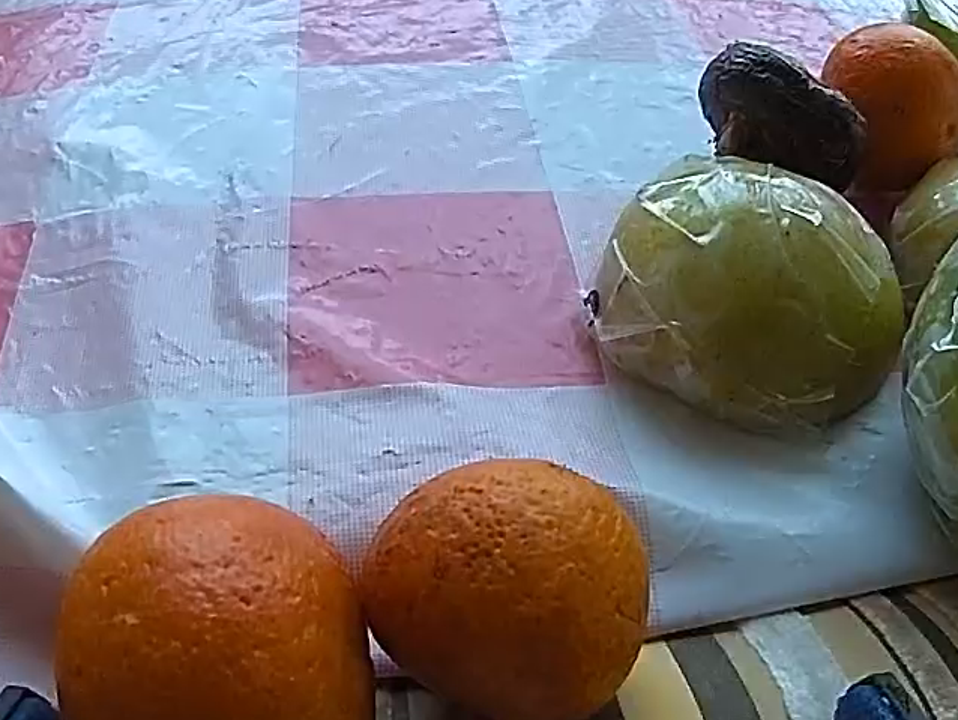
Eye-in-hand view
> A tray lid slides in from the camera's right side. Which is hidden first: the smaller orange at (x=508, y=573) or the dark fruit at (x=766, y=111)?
the dark fruit
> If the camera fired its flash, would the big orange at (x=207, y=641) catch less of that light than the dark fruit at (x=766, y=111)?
no
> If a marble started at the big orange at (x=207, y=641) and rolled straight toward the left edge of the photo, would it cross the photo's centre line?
no
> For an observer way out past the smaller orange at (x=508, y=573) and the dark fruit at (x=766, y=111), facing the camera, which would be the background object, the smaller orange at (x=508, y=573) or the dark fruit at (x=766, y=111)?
the smaller orange
